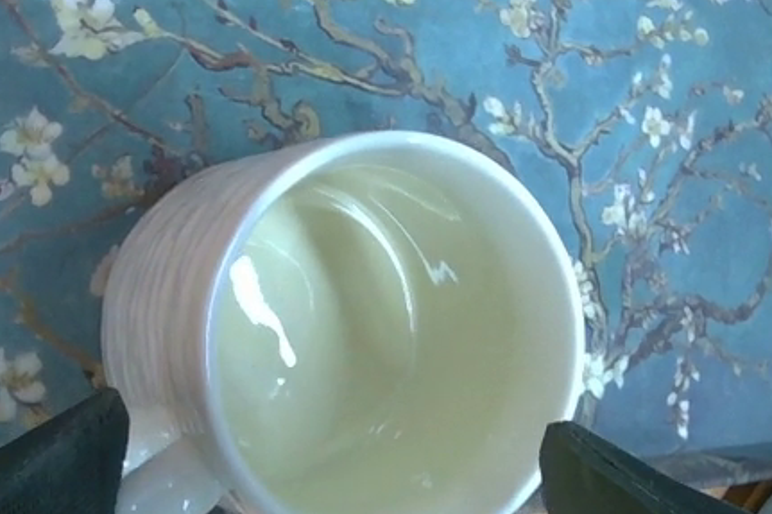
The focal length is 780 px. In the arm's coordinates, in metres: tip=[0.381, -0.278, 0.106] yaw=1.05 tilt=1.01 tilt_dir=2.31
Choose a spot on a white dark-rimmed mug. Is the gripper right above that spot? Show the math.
White dark-rimmed mug: pixel (343, 307)
Going straight down, the gripper lands at: (222, 411)
Gap right in the picture ≈ 0.033 m
Gap up in the picture ≈ 0.031 m
Picture right, in the arm's axes = (cos(yaw), sin(yaw)) = (cos(1.05), sin(1.05)) = (0.498, 0.867)
Picture up, in the arm's axes = (-sin(yaw), cos(yaw)) = (-0.867, 0.498)
Move = gap right × picture right + gap up × picture up = 0.033 × (0.498, 0.867) + 0.031 × (-0.867, 0.498) = (-0.010, 0.044) m
New position = tip + move = (0.381, -0.278) + (-0.010, 0.044) = (0.371, -0.234) m
Length of the move = √((-0.010)² + 0.044²) = 0.045 m
Lined up (within 0.02 m)? 0.045 ≥ 0.02, so no
